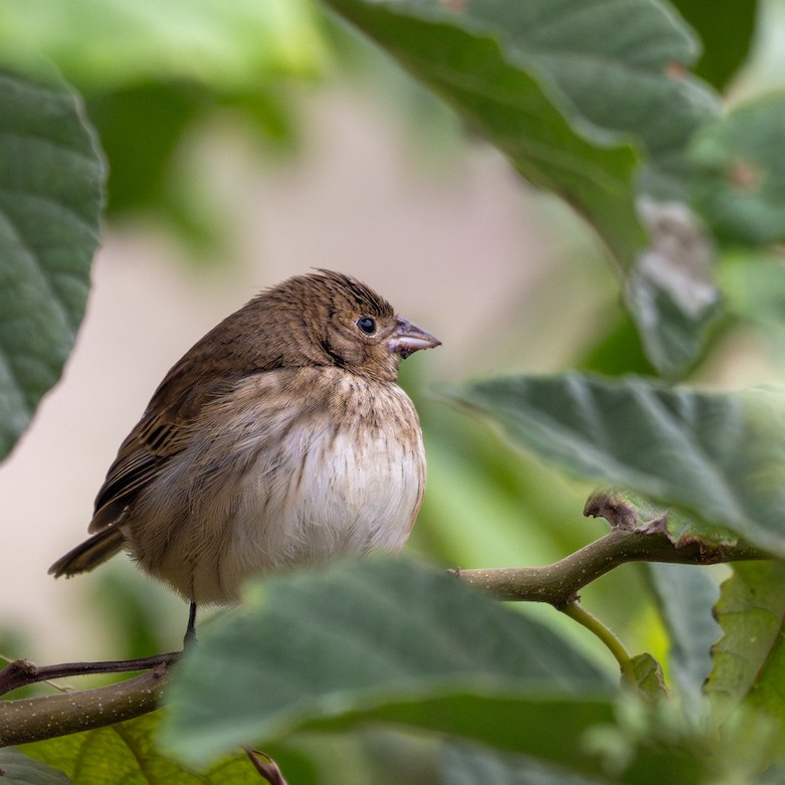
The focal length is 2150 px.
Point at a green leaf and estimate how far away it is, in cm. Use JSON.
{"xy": [383, 668], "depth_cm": 34.2}
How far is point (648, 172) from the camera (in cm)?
50.7
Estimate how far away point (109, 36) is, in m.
0.32
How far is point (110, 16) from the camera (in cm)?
32.3
